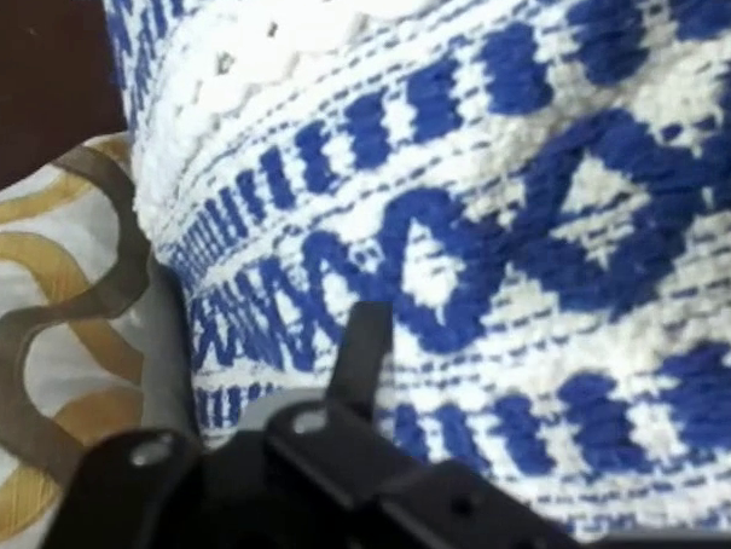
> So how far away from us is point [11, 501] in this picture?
About 36.1cm from the camera.
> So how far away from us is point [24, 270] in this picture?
About 43.1cm from the camera.
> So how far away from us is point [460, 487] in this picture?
About 9.5cm from the camera.
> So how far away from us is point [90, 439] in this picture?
About 38.5cm from the camera.
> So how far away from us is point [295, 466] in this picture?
About 10.9cm from the camera.
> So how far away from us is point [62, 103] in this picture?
About 58.0cm from the camera.
